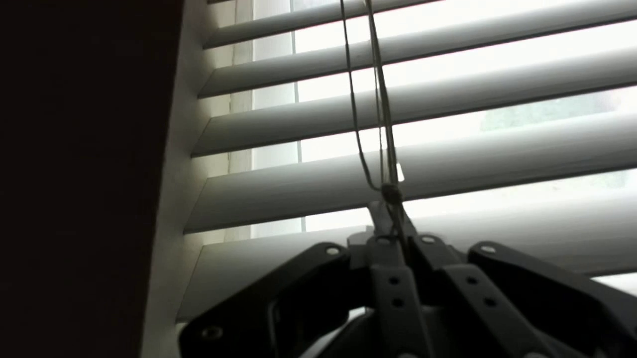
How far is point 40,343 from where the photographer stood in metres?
0.15

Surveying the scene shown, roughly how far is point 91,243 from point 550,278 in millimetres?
175

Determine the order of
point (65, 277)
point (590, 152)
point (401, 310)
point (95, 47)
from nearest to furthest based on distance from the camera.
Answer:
point (401, 310) < point (65, 277) < point (590, 152) < point (95, 47)

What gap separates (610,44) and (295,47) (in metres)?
0.20

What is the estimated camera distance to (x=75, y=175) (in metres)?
0.18

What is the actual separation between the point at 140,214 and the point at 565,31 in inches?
9.78

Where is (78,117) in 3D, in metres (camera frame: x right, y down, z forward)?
(-0.127, -0.033, 0.191)

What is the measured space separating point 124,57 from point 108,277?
12.3 centimetres

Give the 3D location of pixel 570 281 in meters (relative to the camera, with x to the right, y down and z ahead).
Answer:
(0.071, 0.029, 0.104)

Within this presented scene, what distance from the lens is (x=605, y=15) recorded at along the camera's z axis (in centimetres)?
21.0

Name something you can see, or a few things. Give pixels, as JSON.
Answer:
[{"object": "pull cords", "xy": [385, 114]}]

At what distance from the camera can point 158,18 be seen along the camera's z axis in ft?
0.69

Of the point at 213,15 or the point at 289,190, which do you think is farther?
the point at 213,15

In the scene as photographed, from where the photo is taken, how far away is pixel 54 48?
8.41 inches

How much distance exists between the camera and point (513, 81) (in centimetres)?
20.9

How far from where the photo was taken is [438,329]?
86mm

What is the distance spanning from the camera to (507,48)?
0.726ft

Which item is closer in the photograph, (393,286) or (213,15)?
(393,286)
